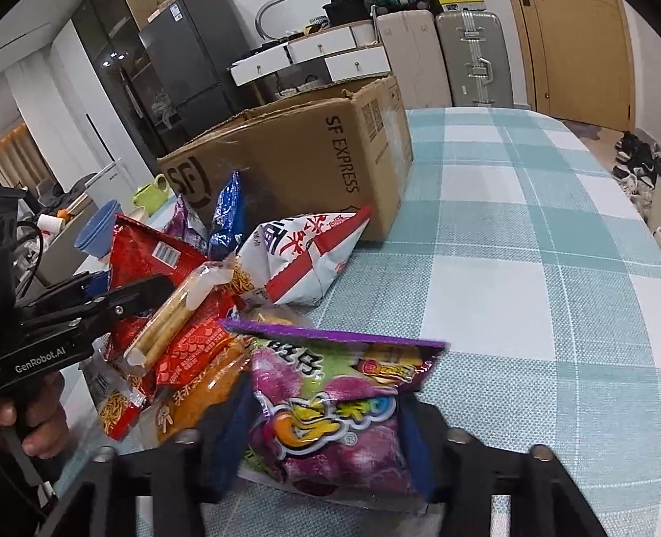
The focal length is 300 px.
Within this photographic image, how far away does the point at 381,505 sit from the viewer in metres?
0.100

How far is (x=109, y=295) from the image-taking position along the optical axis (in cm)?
11.7

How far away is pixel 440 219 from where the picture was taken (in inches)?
9.44

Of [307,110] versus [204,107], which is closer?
[307,110]

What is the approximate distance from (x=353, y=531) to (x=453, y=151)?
38.7cm

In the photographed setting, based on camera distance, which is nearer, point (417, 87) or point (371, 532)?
point (371, 532)

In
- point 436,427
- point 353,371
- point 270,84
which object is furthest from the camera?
point 270,84

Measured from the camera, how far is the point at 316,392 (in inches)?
3.96

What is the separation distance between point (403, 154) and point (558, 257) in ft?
0.574

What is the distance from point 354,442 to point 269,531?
7.7cm

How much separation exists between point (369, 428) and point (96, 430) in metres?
0.251

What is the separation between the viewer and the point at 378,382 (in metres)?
0.100

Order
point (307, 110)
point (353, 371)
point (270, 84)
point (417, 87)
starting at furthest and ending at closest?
point (270, 84) > point (417, 87) > point (307, 110) > point (353, 371)

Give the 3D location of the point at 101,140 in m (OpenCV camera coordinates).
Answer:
(-2.625, -1.614, 2.517)

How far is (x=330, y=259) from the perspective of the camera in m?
0.195

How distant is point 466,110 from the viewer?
460 mm

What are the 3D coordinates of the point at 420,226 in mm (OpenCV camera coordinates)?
(74, -36, 240)

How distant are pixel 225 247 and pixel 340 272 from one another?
0.087 meters

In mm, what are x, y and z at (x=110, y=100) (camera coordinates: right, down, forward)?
(-2259, -1882, 2170)

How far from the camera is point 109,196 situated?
33.65 inches

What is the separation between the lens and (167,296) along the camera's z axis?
0.155 meters

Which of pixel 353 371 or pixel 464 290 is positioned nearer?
pixel 353 371
